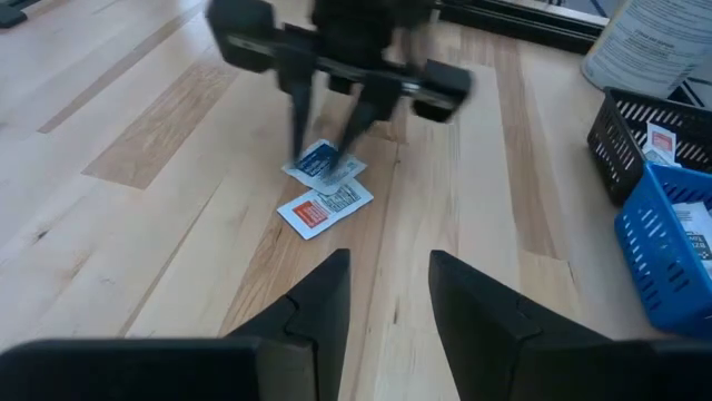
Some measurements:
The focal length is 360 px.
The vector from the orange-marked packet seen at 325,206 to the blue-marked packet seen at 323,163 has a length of 4.4 centimeters.
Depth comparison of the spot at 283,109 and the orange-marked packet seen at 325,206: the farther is the spot at 283,109.
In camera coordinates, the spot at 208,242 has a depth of 22.7 centimeters.
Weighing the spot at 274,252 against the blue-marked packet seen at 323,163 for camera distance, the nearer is the spot at 274,252.
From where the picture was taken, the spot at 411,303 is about 22.1 centimeters away.
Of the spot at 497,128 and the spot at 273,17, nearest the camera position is the spot at 273,17.
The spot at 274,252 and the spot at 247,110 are 14.7 centimeters apart.
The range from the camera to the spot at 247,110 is 31.5 centimeters.
